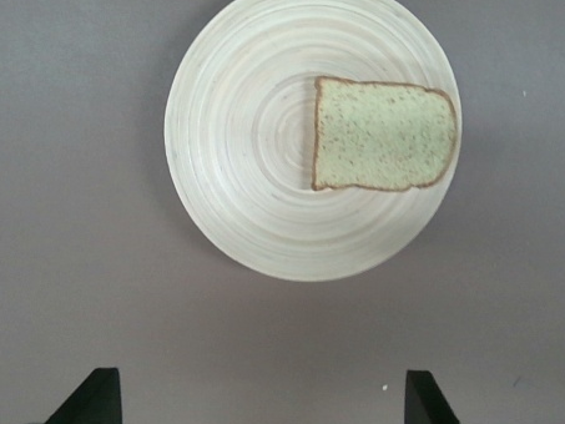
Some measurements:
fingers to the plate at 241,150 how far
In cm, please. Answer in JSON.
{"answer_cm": 36.8}

